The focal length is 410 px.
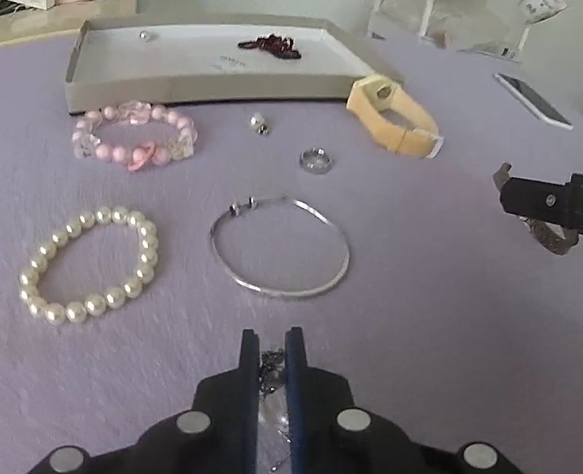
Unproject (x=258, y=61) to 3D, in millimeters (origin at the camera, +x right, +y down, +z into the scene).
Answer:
(-33, -180, 394)

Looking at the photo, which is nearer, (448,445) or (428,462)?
(428,462)

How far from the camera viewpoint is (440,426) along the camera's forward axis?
0.158 meters

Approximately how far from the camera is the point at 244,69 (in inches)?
14.77

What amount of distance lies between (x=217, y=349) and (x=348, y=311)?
65mm

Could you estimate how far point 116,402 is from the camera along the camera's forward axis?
5.54 inches

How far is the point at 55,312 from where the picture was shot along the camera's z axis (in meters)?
0.155

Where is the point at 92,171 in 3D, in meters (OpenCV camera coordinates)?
(-0.123, -0.041, 0.232)

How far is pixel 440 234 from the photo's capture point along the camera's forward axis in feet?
0.816

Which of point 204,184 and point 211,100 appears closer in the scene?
point 204,184

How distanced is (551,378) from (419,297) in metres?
0.092

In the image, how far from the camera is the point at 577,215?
0.427 ft

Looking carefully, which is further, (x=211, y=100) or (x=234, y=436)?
(x=211, y=100)

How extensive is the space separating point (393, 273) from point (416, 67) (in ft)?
1.230

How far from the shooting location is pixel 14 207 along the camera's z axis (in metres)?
0.199

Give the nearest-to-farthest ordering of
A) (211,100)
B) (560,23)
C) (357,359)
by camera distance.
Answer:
(357,359) → (211,100) → (560,23)

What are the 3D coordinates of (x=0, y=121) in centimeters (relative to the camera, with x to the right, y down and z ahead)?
(-22.8, -9.3, 25.6)

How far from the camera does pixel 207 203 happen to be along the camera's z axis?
0.753 feet

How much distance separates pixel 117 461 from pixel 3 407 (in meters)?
0.105

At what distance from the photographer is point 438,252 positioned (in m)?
0.236

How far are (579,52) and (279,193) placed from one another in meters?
1.841

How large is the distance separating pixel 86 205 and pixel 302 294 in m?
0.130

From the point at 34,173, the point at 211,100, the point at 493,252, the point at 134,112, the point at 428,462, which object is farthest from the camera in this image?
the point at 211,100
